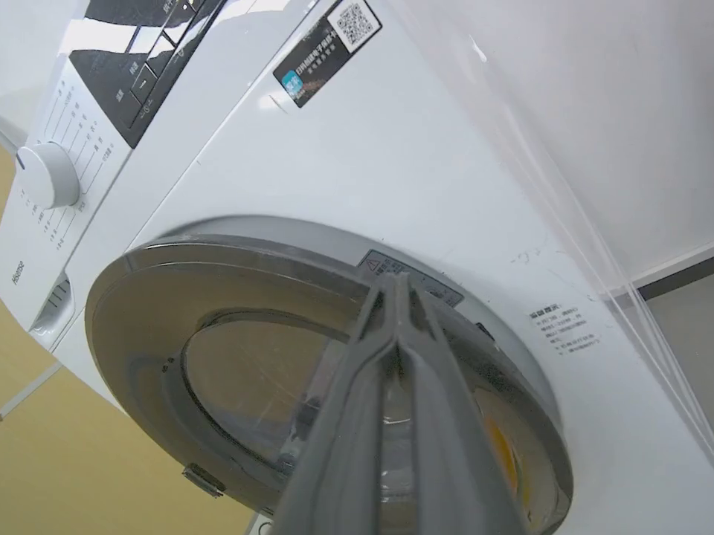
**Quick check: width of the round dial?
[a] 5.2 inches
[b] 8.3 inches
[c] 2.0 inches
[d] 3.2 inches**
[c] 2.0 inches

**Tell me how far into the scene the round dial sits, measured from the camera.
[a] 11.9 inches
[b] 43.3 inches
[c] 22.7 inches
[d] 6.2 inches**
[a] 11.9 inches

